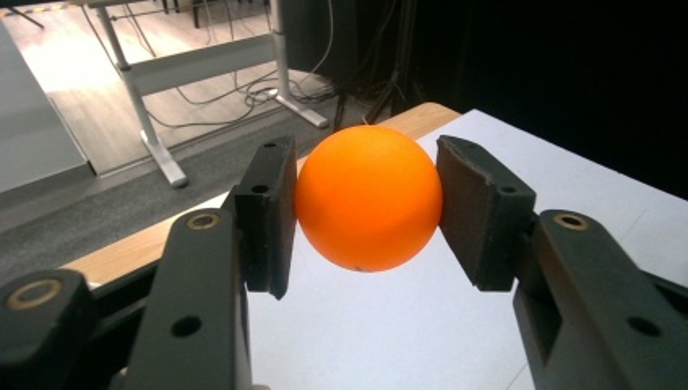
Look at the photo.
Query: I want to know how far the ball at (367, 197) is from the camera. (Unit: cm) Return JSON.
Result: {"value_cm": 9.7}
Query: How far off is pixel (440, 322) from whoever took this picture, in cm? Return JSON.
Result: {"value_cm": 33.3}
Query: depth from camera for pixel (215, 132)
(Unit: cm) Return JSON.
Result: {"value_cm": 188.3}
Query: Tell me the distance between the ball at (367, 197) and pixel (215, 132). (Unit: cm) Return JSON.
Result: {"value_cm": 194.7}
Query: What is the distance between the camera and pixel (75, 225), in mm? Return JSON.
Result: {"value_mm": 1355}
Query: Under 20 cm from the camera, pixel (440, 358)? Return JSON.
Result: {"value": false}
